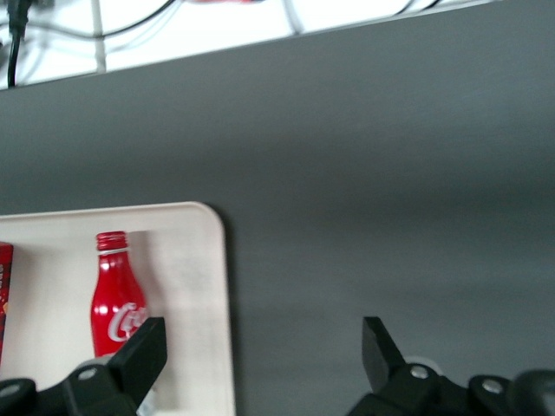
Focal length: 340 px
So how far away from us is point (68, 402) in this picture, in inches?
3.3 in
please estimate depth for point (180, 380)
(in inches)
13.5 in
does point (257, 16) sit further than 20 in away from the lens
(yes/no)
no
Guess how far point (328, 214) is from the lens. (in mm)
327 mm
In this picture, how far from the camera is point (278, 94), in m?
0.337 m
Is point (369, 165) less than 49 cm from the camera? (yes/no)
yes
